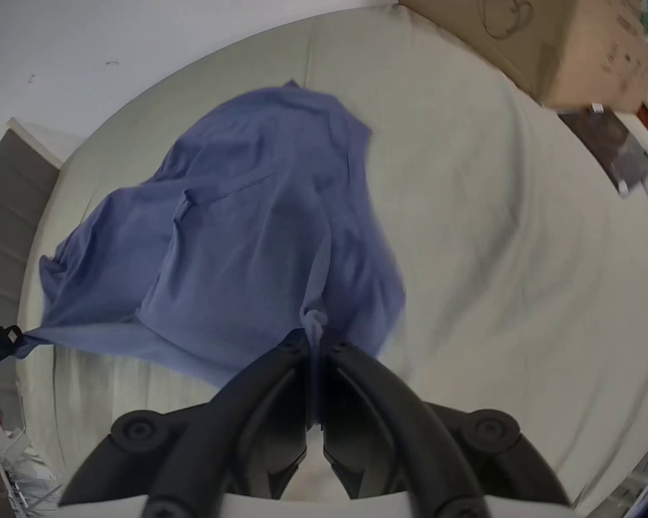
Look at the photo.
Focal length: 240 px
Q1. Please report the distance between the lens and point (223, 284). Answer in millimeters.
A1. About 217 millimeters.

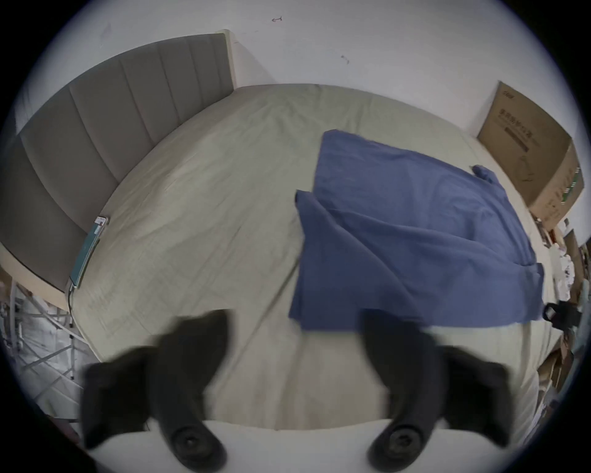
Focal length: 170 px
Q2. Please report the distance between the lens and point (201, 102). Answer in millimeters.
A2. About 500 millimeters.

